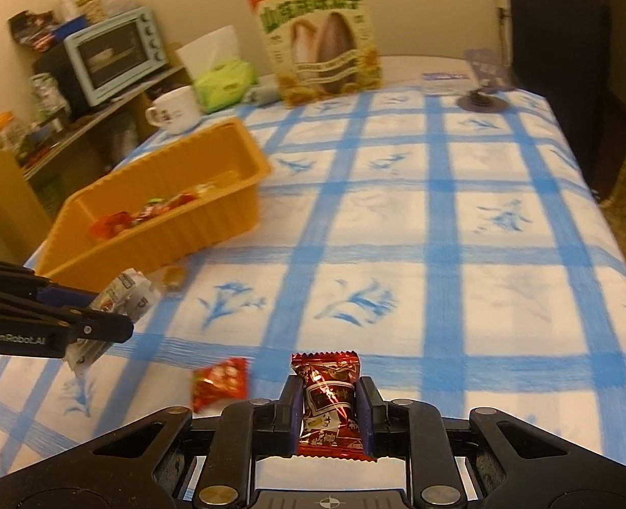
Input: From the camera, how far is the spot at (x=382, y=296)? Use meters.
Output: Somewhere near 0.281 m.
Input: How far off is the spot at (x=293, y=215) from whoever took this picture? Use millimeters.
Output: That's 390 mm.
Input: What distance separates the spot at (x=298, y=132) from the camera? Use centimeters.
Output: The spot at (x=298, y=132) sits about 56.0 cm away.
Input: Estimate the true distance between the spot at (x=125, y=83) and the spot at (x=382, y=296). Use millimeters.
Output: Close to 1383 mm.
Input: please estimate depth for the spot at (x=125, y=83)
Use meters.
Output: I'd say 1.206 m.
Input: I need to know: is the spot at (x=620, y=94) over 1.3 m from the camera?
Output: Yes.
